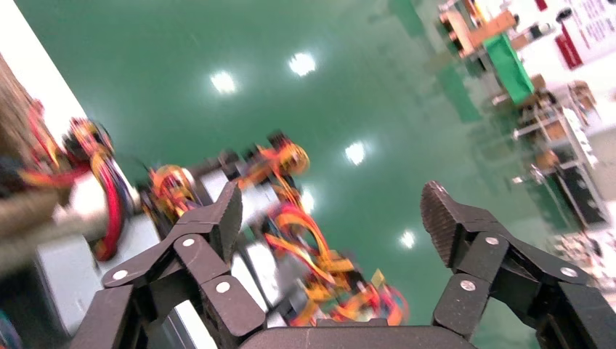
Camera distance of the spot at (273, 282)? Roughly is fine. Around 0.35 metres.
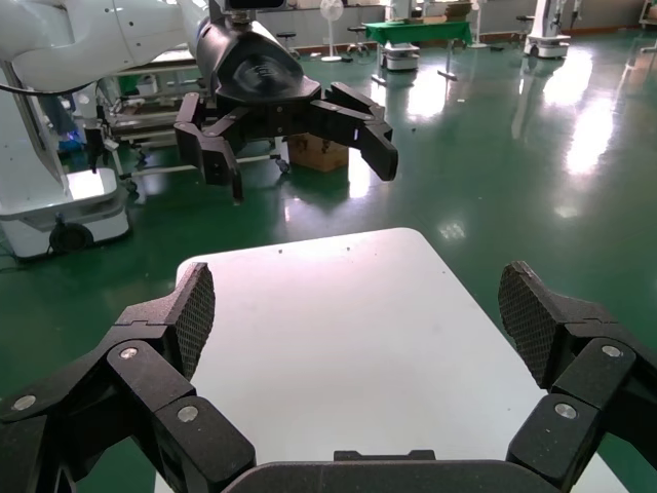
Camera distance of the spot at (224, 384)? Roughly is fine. Around 0.63 metres.
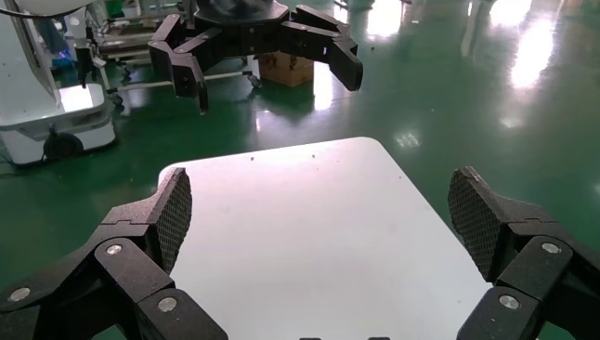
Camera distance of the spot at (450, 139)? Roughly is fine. Around 2.12 metres.
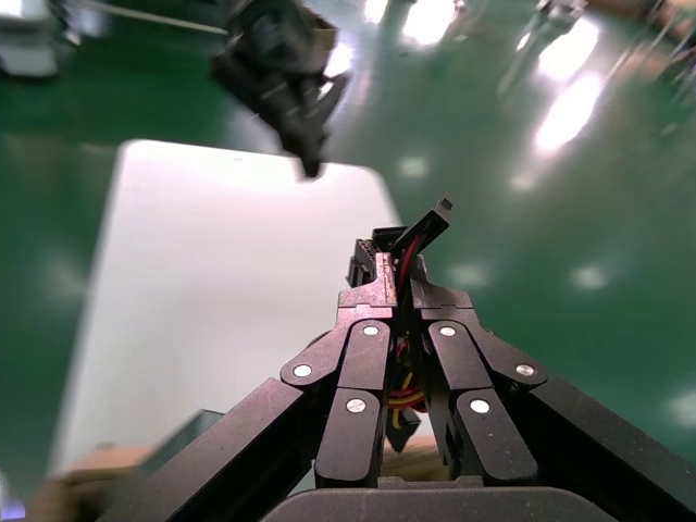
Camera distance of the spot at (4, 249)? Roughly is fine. Around 1.47 metres.
